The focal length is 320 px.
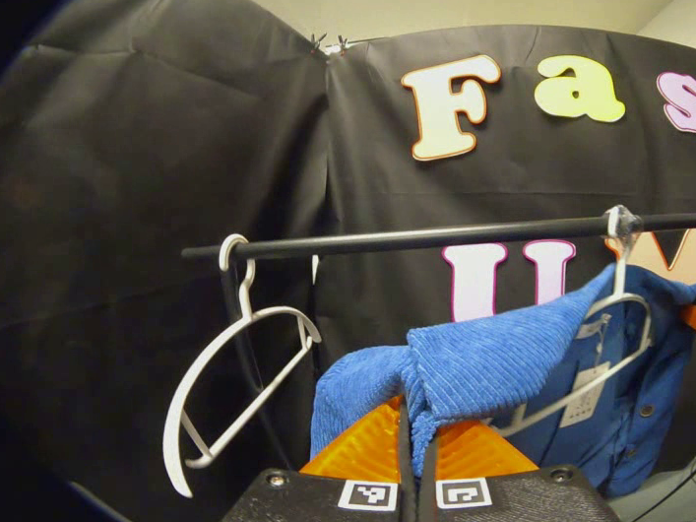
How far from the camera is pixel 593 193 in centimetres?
51.4

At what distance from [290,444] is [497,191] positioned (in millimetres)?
933

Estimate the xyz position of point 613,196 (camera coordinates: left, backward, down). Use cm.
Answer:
(-56.3, -48.5, -16.0)

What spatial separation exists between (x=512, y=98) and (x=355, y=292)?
0.680 m

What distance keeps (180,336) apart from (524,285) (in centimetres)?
68.6

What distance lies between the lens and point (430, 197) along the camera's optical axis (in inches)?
28.86

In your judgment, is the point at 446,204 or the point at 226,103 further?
the point at 446,204

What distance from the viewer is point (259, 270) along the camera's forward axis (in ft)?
2.096

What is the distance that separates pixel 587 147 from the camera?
0.505 m

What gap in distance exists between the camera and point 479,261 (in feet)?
2.212

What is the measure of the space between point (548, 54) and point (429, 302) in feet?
2.659

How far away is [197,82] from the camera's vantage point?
0.426 metres

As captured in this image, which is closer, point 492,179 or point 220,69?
point 220,69

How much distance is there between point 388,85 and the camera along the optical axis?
30.19 inches

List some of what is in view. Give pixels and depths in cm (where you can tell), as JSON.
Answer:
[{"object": "white hanger", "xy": [647, 328]}, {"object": "black rail", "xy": [426, 239], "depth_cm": 24.1}, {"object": "blue corduroy shirt", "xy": [474, 365]}]

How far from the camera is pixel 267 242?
0.281 m

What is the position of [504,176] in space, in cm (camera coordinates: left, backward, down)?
(-35.1, -62.9, -22.2)
